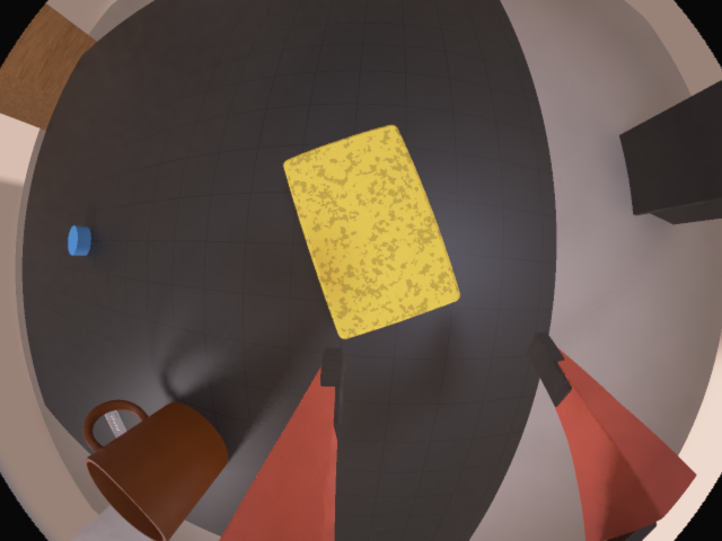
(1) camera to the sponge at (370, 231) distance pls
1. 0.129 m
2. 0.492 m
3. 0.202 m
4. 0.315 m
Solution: 1. 0.129 m
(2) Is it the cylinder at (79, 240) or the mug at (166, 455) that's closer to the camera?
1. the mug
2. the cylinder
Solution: 1. the mug
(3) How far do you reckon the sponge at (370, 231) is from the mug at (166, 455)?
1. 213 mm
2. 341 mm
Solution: 1. 213 mm
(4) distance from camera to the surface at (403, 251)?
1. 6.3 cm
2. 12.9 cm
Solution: 2. 12.9 cm
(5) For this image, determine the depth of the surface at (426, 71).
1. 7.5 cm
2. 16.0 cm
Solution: 2. 16.0 cm
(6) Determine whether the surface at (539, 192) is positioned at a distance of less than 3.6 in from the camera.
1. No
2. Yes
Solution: 1. No
